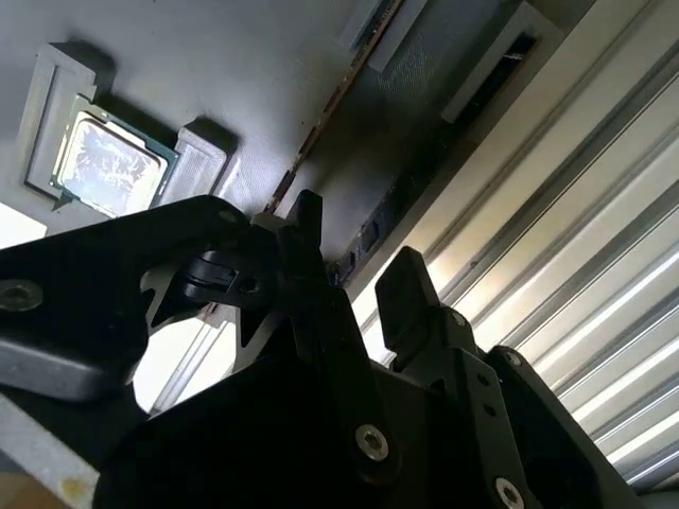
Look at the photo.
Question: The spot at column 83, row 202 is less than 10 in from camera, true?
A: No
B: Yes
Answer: B: Yes

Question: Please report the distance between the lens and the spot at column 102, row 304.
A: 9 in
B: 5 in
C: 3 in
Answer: C: 3 in

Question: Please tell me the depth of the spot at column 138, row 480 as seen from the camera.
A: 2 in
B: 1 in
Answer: A: 2 in

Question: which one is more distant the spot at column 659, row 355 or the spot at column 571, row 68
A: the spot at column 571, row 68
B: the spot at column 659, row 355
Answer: B: the spot at column 659, row 355

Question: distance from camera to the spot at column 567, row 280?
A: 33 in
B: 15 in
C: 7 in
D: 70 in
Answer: C: 7 in

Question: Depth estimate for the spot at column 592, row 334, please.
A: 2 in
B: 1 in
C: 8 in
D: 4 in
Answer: C: 8 in

